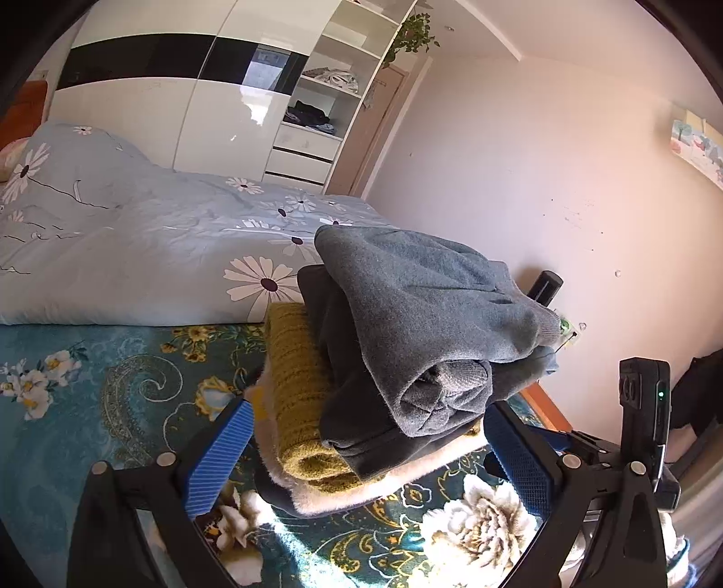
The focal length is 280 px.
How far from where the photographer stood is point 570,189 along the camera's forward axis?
1245mm

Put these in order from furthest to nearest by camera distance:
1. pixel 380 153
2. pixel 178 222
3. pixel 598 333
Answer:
pixel 380 153, pixel 598 333, pixel 178 222

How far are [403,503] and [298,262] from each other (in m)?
0.585

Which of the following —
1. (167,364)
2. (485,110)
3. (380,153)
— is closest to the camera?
(167,364)

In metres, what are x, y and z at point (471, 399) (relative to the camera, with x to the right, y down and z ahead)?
(0.069, 0.054, 0.164)

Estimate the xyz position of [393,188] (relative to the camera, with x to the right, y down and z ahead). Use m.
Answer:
(0.264, -1.188, 2.390)

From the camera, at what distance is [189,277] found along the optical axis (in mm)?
498

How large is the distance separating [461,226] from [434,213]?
29.1cm

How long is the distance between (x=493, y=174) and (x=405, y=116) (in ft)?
3.847

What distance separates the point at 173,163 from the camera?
1061 mm

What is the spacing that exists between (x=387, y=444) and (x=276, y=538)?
26.4 centimetres

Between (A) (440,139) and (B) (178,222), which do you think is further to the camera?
(A) (440,139)

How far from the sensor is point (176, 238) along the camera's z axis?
0.579 m

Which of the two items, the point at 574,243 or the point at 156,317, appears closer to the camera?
the point at 156,317

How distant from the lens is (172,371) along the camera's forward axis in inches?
14.67

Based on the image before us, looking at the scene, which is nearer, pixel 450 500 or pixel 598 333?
pixel 450 500

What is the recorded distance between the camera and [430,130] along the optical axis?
77.61 inches

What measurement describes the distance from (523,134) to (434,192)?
2.950 ft

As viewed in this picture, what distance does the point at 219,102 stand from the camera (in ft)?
3.190

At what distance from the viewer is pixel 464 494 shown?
1.309 feet

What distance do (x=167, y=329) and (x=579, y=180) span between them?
2071 millimetres

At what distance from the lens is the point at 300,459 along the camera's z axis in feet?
0.601

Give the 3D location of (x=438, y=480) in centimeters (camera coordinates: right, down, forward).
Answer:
(12.8, 29.0, 41.2)
